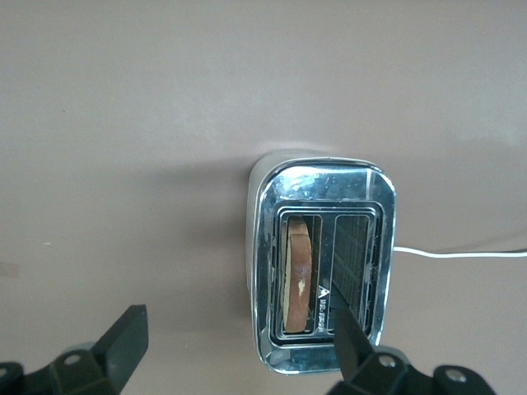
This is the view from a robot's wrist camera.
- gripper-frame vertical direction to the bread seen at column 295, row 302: Down
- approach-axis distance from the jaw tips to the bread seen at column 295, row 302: 136 mm
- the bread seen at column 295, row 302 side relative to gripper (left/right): Right
